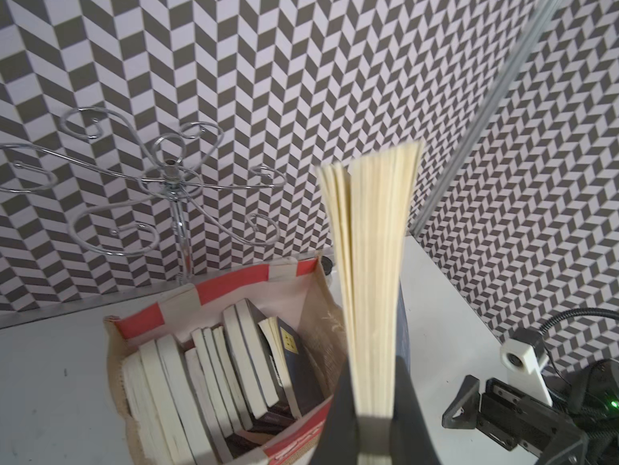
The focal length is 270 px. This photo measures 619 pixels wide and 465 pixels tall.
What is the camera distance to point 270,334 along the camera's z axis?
0.37m

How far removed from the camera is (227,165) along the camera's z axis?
513mm

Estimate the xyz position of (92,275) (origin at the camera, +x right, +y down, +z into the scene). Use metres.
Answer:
(-0.391, 0.074, 0.558)

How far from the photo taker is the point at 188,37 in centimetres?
37.2

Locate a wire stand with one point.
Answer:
(165, 184)

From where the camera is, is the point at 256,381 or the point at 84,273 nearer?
the point at 256,381

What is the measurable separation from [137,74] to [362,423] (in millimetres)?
451

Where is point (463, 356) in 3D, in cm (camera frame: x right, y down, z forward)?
(40.5, 30.6, 65.2)

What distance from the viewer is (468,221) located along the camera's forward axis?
792mm

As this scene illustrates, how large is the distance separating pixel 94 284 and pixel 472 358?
864 millimetres

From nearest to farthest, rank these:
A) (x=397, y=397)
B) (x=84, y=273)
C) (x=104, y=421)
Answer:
1. (x=397, y=397)
2. (x=104, y=421)
3. (x=84, y=273)

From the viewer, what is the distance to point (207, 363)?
34.6 centimetres

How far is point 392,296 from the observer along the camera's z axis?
68 mm

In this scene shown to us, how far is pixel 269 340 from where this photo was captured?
37.1 cm

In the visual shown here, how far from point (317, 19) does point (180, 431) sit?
1.723 feet

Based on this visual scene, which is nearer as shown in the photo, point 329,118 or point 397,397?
point 397,397

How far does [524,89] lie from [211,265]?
0.87m

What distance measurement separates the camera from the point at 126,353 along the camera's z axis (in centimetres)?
33.9
